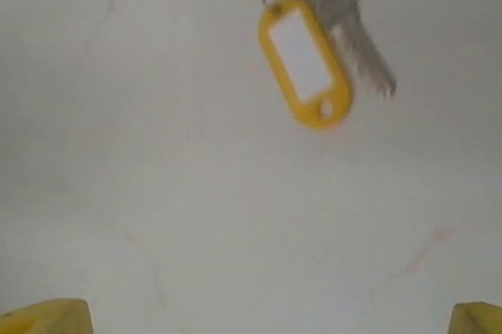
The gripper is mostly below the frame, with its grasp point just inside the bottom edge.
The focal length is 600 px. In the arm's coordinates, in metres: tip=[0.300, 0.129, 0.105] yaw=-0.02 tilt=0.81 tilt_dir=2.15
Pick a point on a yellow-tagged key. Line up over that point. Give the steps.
Yellow-tagged key: pixel (309, 61)
Where the gripper would land: (429, 280)
Error right in the image: about -0.036 m
Error up in the image: about 0.069 m
Image right, in the arm's axes = (cos(yaw), sin(yaw)) = (cos(-0.02), sin(-0.02)) = (1.000, -0.020)
Image up, in the arm's axes = (-sin(yaw), cos(yaw)) = (0.020, 1.000)
Move = error right * image right + error up * image up = -0.036 * (1.000, -0.020) + 0.069 * (0.020, 1.000) = (-0.035, 0.070) m
Target = tip + move = (0.300, 0.129) + (-0.035, 0.070) = (0.265, 0.199) m
Length of the move = sqrt((-0.035)^2 + 0.070^2) = 0.078 m
Lined up already (within 0.02 m)? 0.078 >= 0.02, so no
